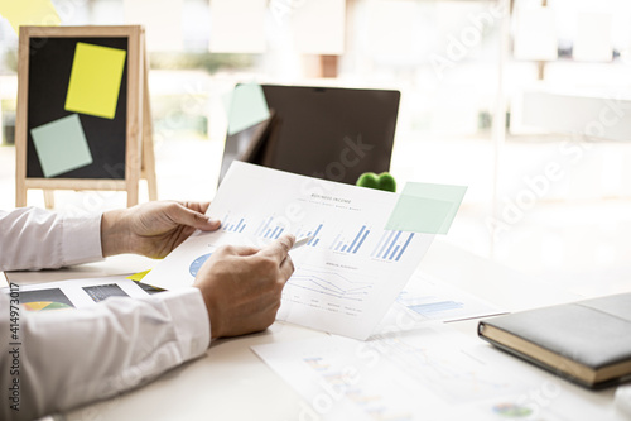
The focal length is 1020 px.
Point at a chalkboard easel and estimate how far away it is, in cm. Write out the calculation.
Location: (83, 111)
Edges: (80, 27), (86, 189)
Size in pixels = sqrt((86 - 80)^2 + (189 - 27)^2) = 162 px
Actual size ≈ 24.5 cm
Depth = focal length * actual size / size in pixels = 1020 * 24.5 / 162 = 154.3 cm
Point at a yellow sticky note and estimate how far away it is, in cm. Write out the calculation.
Location: (95, 80)
Edges: (88, 113), (102, 47)
Size in pixels = sqrt((102 - 88)^2 + (113 - 47)^2) = 67 px
Actual size ≈ 10.2 cm
Depth = focal length * actual size / size in pixels = 1020 * 10.2 / 67 = 155.3 cm
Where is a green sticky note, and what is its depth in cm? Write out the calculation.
Location: (425, 207)
Edges: (388, 221), (466, 191)
Size in pixels = sqrt((466 - 388)^2 + (221 - 191)^2) = 84 px
Actual size ≈ 8.1 cm
Depth = focal length * actual size / size in pixels = 1020 * 8.1 / 84 = 98.4 cm
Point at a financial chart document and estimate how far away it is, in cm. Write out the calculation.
Location: (326, 261)
Edges: (194, 233), (414, 268)
Size in pixels = sqrt((414 - 194)^2 + (268 - 233)^2) = 223 px
Actual size ≈ 21.9 cm
Depth = focal length * actual size / size in pixels = 1020 * 21.9 / 223 = 100.2 cm
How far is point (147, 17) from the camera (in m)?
1.982
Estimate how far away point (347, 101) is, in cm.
134.9
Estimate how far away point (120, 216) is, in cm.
110.9
